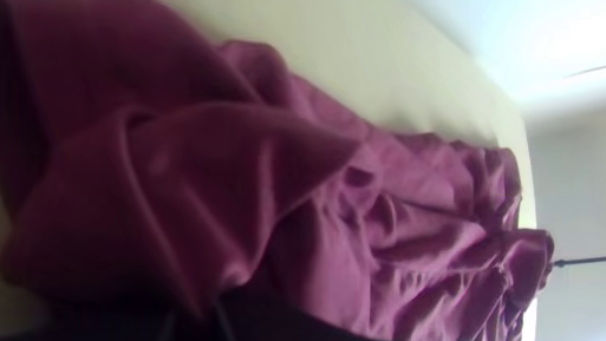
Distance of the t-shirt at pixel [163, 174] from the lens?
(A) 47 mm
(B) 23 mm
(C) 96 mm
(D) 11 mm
(C)

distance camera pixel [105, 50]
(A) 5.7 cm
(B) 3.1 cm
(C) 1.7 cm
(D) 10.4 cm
(D)

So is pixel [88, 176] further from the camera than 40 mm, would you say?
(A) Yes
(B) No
(A)

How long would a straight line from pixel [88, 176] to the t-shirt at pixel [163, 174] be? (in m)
0.019 m

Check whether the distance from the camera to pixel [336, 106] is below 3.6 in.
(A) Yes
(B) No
(B)

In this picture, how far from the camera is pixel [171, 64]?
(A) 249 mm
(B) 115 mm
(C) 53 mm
(B)

